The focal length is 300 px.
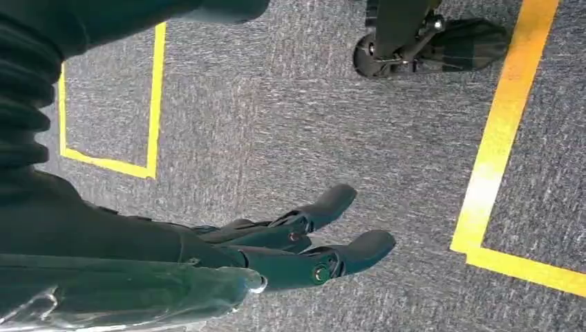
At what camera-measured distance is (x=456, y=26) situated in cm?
44.8

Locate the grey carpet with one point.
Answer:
[277,104]
